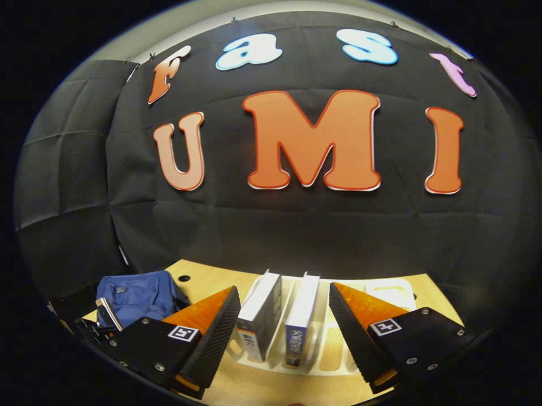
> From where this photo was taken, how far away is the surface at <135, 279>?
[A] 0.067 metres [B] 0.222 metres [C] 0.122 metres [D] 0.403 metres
D
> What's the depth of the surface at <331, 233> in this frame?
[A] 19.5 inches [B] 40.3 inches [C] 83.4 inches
A
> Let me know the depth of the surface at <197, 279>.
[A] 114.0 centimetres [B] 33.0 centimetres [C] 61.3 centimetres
C
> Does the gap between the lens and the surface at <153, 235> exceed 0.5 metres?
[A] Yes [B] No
A
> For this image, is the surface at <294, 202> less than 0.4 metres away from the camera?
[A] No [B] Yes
A
